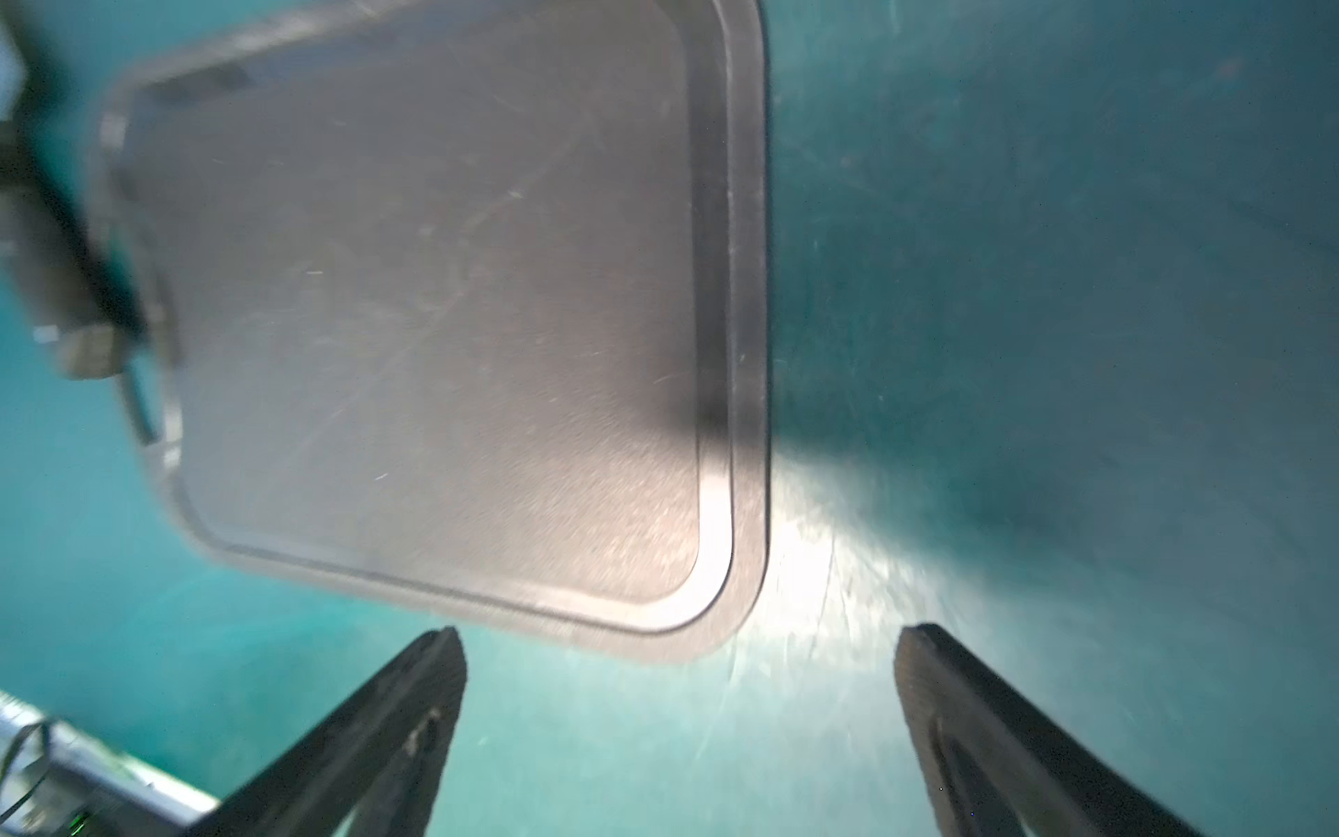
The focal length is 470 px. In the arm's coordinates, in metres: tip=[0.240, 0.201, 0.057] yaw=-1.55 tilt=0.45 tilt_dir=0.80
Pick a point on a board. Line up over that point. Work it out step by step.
Board: at (434, 291)
Where the gripper would land: (740, 559)
Error right in the picture ≈ -0.109 m
Error up in the picture ≈ 0.077 m
Picture right, in the arm's axes = (cos(yaw), sin(yaw)) = (cos(-1.55), sin(-1.55)) = (0.021, -1.000)
Picture up, in the arm's axes = (-sin(yaw), cos(yaw)) = (1.000, 0.021)
Move = error right × picture right + error up × picture up = -0.109 × (0.021, -1.000) + 0.077 × (1.000, 0.021) = (0.075, 0.111) m
Goal = tip + move = (0.240, 0.201) + (0.075, 0.111) = (0.315, 0.312) m
Length of the move = √(0.075² + 0.111²) = 0.134 m
Lined up before moving (within 0.02 m)? 0.134 ≥ 0.02, so no
